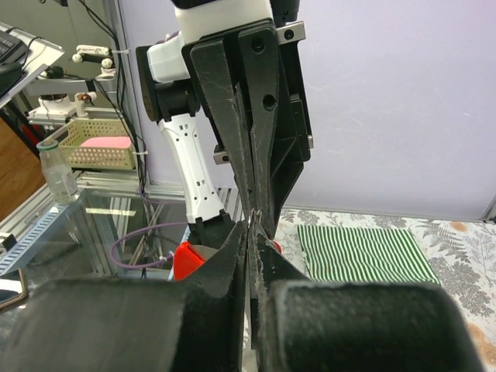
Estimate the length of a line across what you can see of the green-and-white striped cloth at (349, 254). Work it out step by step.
Physical size ≈ 26.9 cm
Edges: (306, 252), (425, 258)
Apparent size = sqrt((425 - 306)^2 + (258 - 252)^2) = 119 px
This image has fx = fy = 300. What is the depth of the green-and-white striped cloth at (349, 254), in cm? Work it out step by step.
Depth = focal length * physical size / apparent size = 300 * 26.9 / 119 = 67.8 cm
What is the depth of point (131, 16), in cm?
66.1
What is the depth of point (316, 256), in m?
0.684
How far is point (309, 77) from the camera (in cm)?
70.8
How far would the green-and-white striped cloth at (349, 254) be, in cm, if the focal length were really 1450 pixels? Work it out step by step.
Depth = focal length * physical size / apparent size = 1450 * 26.9 / 119 = 327.8 cm
